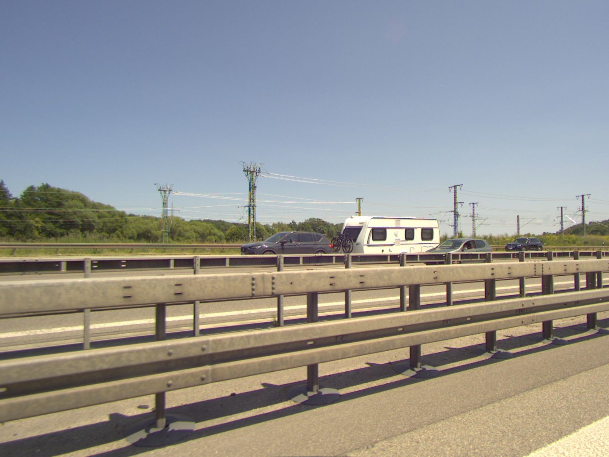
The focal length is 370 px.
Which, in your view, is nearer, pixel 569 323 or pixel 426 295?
pixel 569 323

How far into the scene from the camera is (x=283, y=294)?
3212 mm

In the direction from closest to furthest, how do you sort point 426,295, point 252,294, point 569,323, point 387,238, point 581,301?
point 252,294 < point 581,301 < point 569,323 < point 426,295 < point 387,238

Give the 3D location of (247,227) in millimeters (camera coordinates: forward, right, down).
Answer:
(52289, -7895, -191)

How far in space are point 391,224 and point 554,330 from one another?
15.0 meters

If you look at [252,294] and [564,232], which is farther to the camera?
[564,232]

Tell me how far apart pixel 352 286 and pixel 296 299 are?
53cm

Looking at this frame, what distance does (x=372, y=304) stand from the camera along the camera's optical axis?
8240mm

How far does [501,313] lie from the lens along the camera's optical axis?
4.34 meters

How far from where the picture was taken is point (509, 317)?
4341mm

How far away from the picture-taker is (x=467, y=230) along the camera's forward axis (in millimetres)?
48861

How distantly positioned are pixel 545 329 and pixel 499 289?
17.7ft

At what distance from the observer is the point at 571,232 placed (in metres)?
60.5

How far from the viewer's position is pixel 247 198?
52534mm

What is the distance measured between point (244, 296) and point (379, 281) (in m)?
1.39

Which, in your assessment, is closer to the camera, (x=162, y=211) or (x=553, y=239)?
(x=553, y=239)

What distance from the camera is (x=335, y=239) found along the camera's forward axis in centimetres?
1922

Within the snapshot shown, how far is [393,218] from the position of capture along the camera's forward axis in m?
20.8

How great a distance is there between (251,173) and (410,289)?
50.1 meters

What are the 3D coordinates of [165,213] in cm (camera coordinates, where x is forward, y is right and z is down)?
(7080, -2608, -279)

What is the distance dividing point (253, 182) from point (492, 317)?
4952cm

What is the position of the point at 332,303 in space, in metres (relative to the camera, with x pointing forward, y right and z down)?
(8.09, 0.61, 1.57)

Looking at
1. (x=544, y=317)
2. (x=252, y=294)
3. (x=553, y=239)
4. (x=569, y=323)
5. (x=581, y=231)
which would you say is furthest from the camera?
(x=581, y=231)
